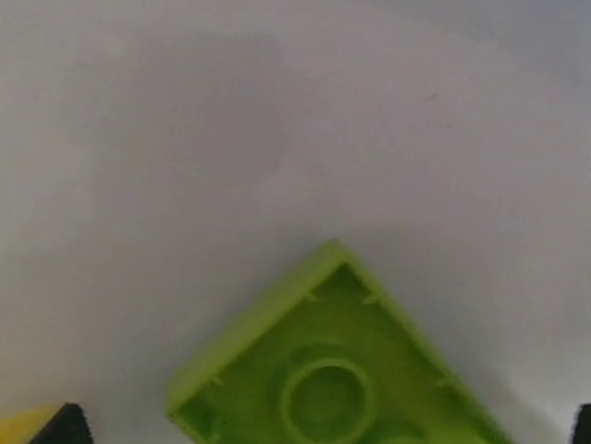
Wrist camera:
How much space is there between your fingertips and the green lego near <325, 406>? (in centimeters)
My estimate: 0.4 cm.

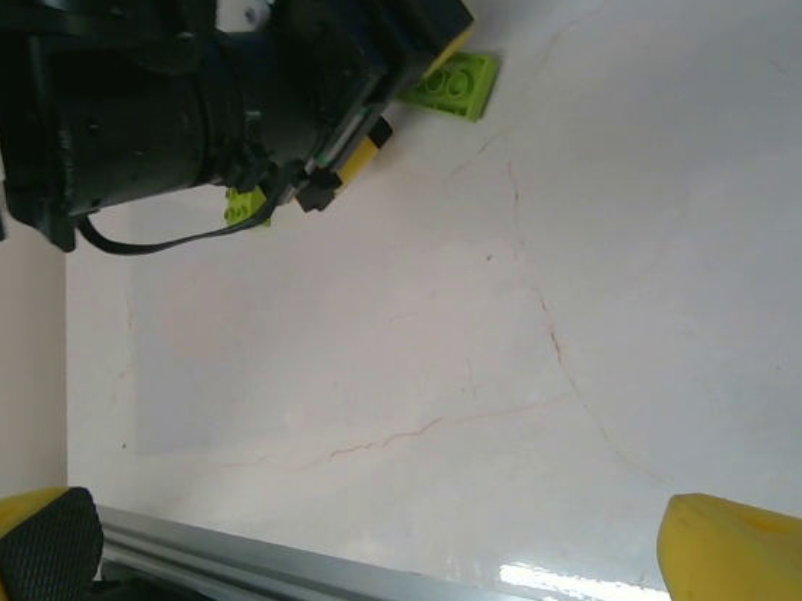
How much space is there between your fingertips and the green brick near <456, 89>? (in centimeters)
My estimate: 25.9 cm.

